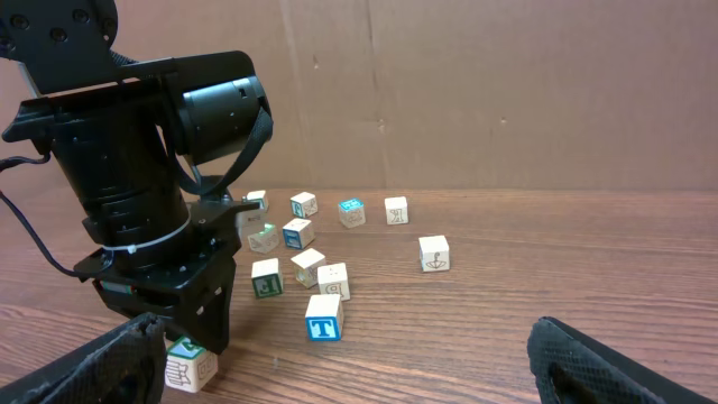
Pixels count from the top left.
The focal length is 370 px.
**what sideways move puts the gripper in line with the pale cube at (432, 245)?**
8.4 centimeters right.

**From the tips of the fingers, how far forward along the approach axis is the pale cube at (432, 245)?**
Around 28.2 centimeters.

